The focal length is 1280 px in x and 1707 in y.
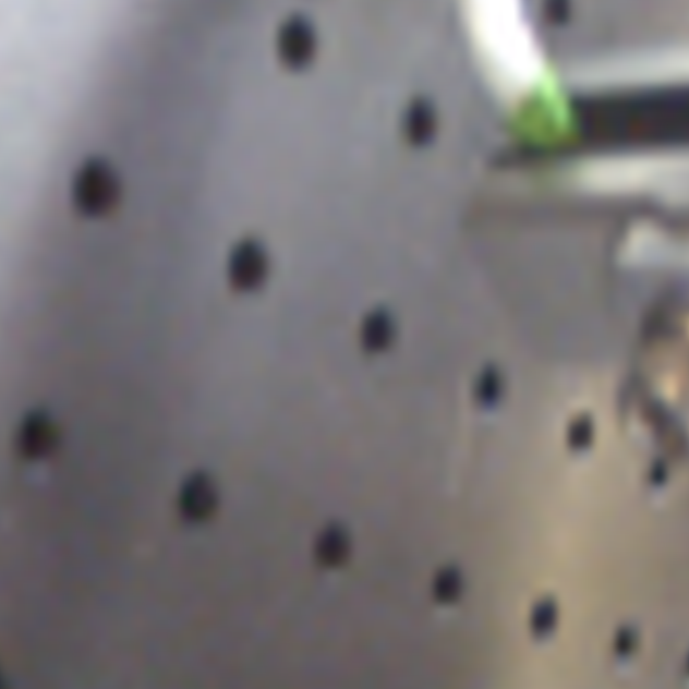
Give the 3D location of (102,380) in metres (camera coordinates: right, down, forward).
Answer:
(-0.031, 0.004, 0.160)

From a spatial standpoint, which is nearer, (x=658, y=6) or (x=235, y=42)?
(x=235, y=42)

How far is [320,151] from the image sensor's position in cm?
18.0

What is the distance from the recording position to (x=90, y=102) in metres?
0.16

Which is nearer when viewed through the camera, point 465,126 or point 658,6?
point 465,126

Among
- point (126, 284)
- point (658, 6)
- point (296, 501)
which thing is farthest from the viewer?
point (658, 6)

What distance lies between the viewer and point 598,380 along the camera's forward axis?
0.22 m

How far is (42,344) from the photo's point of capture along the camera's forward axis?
0.15m

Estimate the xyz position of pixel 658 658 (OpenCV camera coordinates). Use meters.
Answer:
(0.062, 0.047, 0.242)

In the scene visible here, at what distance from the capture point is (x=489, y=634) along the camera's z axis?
0.689ft

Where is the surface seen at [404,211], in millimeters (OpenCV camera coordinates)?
(9, -15, 191)

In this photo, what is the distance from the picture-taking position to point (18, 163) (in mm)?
151

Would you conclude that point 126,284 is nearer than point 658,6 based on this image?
Yes

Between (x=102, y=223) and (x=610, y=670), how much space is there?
0.403 ft

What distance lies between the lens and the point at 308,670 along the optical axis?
0.19 meters

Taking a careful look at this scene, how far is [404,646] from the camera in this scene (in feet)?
0.65

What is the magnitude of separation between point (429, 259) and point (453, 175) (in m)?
0.01

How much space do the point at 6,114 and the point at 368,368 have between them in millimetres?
64

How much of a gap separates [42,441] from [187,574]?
0.079ft

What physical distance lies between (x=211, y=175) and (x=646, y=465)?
106mm

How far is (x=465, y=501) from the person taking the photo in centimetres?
20.4

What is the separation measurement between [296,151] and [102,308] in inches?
1.35

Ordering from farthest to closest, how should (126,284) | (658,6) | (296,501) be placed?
(658,6) → (296,501) → (126,284)
